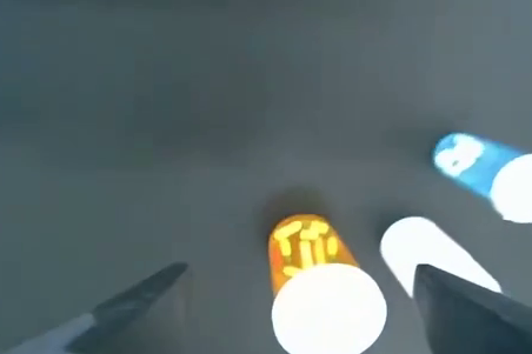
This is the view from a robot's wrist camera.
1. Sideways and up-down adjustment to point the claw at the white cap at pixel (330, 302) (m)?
Right 0.01 m; down 0.03 m.
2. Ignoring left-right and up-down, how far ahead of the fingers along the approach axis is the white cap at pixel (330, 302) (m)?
0.03 m.
